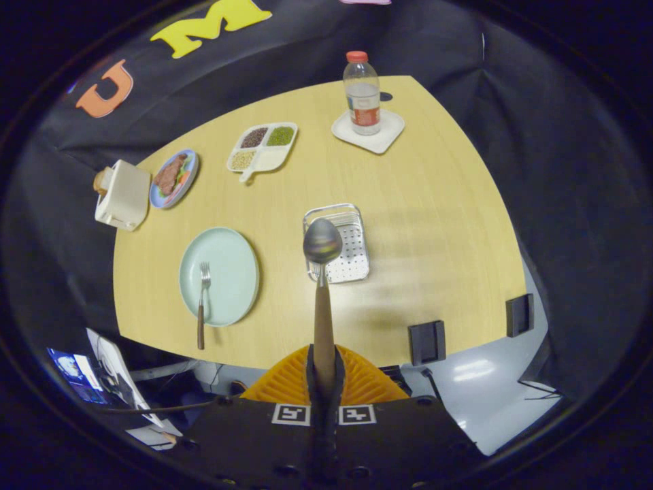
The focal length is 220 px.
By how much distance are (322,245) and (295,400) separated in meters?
0.15

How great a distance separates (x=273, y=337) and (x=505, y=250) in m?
0.45

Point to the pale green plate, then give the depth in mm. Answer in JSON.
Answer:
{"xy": [220, 275], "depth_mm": 391}

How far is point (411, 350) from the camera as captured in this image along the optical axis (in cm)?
27.6

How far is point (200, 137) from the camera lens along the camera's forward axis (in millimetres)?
554

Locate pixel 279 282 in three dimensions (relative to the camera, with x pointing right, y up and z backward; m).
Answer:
(-0.081, -0.073, -0.365)

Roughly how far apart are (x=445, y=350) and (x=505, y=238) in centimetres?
24.1

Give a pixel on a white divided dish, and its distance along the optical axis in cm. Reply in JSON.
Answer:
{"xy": [263, 148], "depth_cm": 44.2}

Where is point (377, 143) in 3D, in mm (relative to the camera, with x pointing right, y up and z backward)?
(100, 234, -386)

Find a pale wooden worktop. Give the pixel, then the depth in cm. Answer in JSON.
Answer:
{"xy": [420, 224], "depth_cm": 33.4}

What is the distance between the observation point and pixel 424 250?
322mm

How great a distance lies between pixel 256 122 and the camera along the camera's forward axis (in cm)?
50.0

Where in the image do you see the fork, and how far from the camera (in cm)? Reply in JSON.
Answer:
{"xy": [200, 329], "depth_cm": 32.6}

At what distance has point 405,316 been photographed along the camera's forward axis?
30.3 centimetres

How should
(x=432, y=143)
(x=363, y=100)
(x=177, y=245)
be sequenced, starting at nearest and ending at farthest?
1. (x=363, y=100)
2. (x=432, y=143)
3. (x=177, y=245)

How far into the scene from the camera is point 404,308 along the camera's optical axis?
1.007ft

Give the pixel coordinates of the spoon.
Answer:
(322,272)

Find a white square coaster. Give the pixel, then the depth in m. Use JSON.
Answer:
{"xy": [380, 141], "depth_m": 0.386}

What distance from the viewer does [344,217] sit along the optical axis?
0.973 ft

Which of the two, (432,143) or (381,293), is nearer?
(381,293)

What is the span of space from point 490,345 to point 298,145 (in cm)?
132.1

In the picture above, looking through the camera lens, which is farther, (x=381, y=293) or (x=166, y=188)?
(x=166, y=188)

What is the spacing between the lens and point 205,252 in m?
0.41
